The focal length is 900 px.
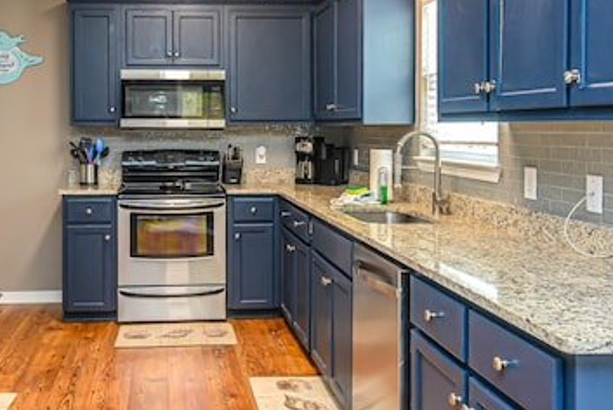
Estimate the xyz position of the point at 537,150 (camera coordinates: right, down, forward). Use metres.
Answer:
(0.86, -0.20, 3.36)

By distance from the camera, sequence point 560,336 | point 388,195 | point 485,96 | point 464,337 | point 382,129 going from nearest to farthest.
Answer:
1. point 560,336
2. point 464,337
3. point 485,96
4. point 388,195
5. point 382,129

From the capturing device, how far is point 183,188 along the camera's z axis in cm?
621

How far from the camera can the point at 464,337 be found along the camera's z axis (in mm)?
2257

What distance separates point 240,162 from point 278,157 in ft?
1.14

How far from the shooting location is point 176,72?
20.8ft

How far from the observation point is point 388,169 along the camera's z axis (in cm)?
476

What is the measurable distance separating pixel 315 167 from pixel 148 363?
219 centimetres

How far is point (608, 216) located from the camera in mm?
2787

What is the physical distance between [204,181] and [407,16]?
7.38ft

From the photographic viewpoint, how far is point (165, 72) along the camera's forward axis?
632cm

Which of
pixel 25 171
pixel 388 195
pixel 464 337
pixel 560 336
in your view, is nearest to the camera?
pixel 560 336

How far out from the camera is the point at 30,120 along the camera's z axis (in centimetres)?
663

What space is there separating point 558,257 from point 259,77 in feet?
12.9

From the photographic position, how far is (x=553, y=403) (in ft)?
5.66

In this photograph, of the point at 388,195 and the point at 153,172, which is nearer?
the point at 388,195

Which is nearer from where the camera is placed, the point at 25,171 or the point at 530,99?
the point at 530,99

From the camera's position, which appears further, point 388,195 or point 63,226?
point 63,226

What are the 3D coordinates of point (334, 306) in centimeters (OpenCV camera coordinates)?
(13, 46, 411)

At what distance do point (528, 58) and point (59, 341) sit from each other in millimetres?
3860

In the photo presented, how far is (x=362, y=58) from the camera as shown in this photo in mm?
5008

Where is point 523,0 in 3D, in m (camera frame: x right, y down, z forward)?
(0.62, -0.59, 2.59)

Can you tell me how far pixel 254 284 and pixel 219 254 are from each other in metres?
0.31
